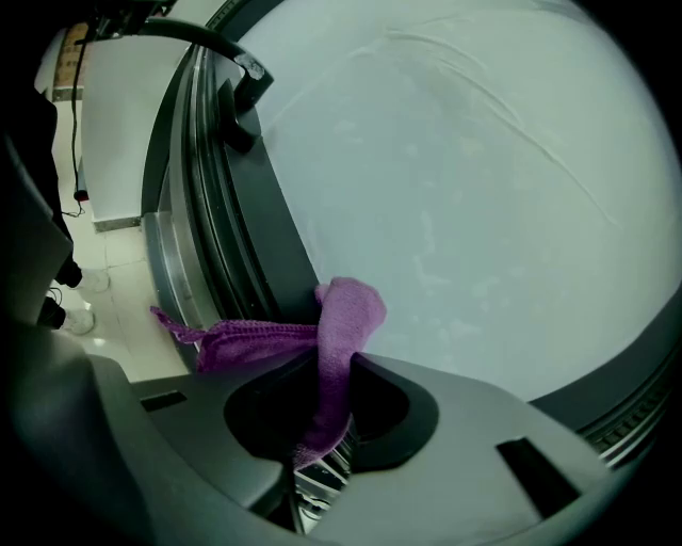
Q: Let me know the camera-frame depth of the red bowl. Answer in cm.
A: not in frame
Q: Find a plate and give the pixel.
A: not in the image
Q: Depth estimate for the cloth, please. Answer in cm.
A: 10.3 cm
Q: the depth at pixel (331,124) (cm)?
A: 10.3 cm
